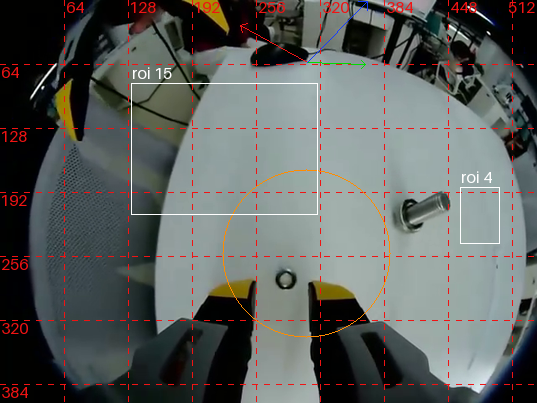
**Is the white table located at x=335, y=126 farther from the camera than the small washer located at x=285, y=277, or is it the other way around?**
The white table.

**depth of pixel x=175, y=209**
6.8 in.

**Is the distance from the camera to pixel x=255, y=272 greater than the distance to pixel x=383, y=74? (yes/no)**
No.

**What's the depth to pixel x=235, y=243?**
6.3 in.

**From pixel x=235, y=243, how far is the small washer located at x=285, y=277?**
2.2 in.

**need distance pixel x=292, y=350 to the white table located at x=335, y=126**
9.8 in.

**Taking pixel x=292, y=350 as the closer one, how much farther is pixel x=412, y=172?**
1.8 in.

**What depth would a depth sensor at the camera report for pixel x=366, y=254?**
5.9 in.

